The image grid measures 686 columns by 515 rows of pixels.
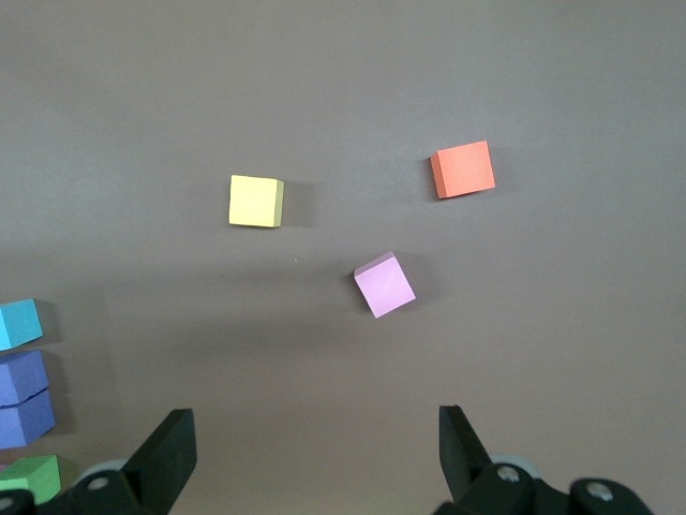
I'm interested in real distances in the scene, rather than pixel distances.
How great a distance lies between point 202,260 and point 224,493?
370 mm

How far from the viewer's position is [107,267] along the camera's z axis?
613mm

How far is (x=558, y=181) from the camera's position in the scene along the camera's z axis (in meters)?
0.568

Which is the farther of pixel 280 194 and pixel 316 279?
pixel 316 279

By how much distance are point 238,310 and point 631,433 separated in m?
0.609

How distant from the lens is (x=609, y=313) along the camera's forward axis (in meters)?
0.587

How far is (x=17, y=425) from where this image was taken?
0.583 m

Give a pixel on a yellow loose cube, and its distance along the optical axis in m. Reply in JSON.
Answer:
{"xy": [255, 200], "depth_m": 0.531}

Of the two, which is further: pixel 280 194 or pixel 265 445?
pixel 265 445

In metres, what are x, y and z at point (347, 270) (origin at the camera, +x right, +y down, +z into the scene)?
(0.003, 0.017, 0.597)

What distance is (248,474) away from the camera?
643mm

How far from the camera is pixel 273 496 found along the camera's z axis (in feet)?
2.119

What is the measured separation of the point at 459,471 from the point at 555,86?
57.9cm

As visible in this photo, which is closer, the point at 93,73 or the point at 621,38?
the point at 621,38

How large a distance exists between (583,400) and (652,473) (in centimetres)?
15.4

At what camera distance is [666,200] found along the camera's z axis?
1.851 feet

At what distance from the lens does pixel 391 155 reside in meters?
0.575

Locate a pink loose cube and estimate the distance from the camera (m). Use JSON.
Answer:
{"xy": [385, 283], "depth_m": 0.537}

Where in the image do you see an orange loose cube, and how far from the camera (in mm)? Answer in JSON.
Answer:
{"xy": [463, 171], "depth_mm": 514}

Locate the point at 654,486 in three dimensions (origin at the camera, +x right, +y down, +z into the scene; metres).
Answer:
(0.461, 0.339, 0.615)
